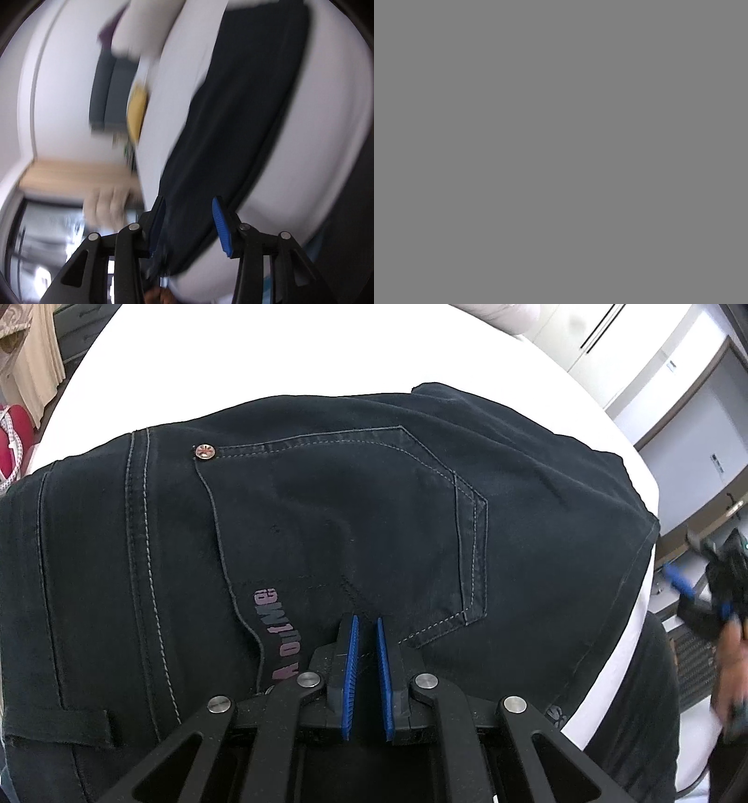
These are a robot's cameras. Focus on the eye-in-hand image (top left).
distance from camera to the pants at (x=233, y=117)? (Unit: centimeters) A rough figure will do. 18 centimeters.
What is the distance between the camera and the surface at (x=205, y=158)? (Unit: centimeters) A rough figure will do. 23 centimeters.
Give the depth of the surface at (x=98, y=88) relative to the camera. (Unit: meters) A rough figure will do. 1.43 meters.
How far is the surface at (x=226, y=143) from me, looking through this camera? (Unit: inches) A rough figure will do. 8 inches.
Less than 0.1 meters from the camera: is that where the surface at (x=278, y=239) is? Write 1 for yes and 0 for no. 1
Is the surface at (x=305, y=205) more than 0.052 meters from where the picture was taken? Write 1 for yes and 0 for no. 1
